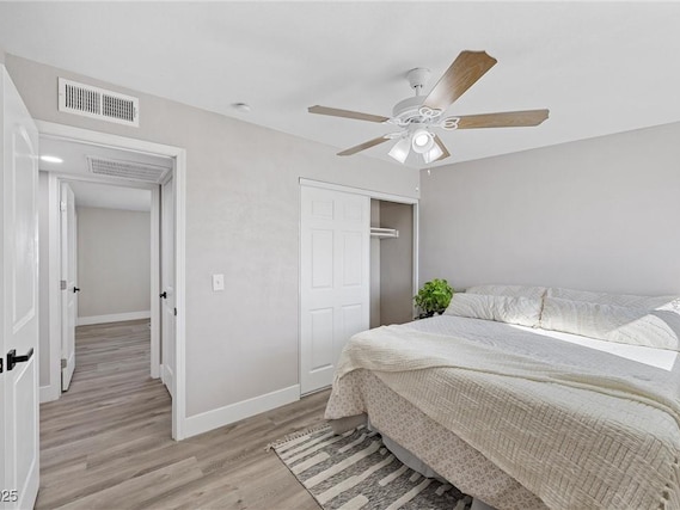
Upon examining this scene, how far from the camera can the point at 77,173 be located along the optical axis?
2976 mm

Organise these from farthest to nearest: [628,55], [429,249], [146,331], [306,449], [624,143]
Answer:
[146,331] → [429,249] → [624,143] → [306,449] → [628,55]

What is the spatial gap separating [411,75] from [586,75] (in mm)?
1066

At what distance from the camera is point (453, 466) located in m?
1.69

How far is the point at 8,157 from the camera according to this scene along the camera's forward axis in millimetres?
1255

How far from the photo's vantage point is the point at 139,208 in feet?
20.6

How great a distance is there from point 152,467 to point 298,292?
5.42 feet

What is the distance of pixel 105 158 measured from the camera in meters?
2.51

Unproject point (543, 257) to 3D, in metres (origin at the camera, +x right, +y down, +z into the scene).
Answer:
(2.07, 0.03, 3.33)

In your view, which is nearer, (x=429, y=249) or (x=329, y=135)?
(x=329, y=135)

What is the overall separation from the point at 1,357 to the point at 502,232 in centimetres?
397

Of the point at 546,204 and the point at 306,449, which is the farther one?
the point at 546,204

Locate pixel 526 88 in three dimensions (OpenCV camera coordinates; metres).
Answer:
(1.20, -1.07, 2.11)

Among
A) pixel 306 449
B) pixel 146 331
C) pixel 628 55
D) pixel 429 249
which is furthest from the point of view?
pixel 146 331

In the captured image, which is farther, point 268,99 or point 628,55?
point 268,99

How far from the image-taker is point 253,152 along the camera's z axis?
2.73m

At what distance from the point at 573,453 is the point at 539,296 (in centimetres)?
214

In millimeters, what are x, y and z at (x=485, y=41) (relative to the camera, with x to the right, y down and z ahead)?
(731, -1076, 1638)

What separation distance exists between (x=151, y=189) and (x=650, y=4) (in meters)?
3.92

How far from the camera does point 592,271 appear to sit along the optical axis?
305 centimetres

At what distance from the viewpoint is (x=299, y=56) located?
1.77 metres

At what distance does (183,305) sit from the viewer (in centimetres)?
237

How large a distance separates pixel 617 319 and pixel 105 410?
13.9ft
